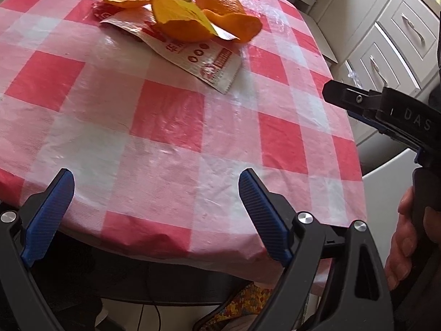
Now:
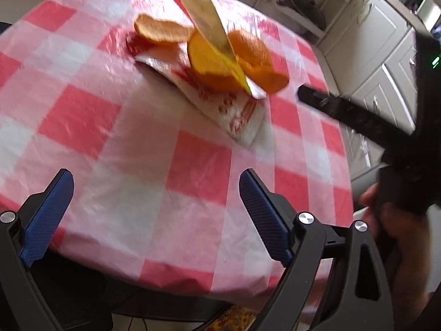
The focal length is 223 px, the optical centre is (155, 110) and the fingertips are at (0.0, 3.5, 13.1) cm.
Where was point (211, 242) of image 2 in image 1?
[184, 191]
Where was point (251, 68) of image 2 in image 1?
[219, 15]
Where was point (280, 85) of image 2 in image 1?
[254, 30]
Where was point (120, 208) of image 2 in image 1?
[80, 155]
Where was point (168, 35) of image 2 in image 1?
out of view
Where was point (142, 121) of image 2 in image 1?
[106, 74]
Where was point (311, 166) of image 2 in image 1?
[302, 113]
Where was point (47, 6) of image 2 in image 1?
out of view
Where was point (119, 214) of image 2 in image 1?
[79, 162]
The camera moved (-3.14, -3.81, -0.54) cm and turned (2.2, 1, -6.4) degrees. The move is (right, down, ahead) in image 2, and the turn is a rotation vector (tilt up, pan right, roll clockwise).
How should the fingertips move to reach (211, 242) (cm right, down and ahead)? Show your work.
Match in image 1: (184, 191)
Lens distortion: too large to triangulate
Estimated depth ~ 14.3 cm
Right of the camera ~ 4.3 cm
Down from the camera ~ 9.9 cm
Offset = (right, down, depth) - fingertips = (4.3, 9.9, 14.3) - (0.0, 3.5, 13.1) = (4.3, 6.4, 1.2) cm
Between the fingers? no
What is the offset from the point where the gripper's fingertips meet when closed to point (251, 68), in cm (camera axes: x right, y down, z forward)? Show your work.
Match in image 1: (219, 15)
Lens distortion: too large to triangulate
Estimated depth ~ 23.0 cm
Right of the camera ~ 10.8 cm
Down from the camera ~ -4.7 cm
Offset = (right, down, depth) - fingertips = (10.8, -4.7, 23.0) - (0.0, 3.5, 13.1) = (10.8, -8.2, 9.9) cm
Between the fingers? no
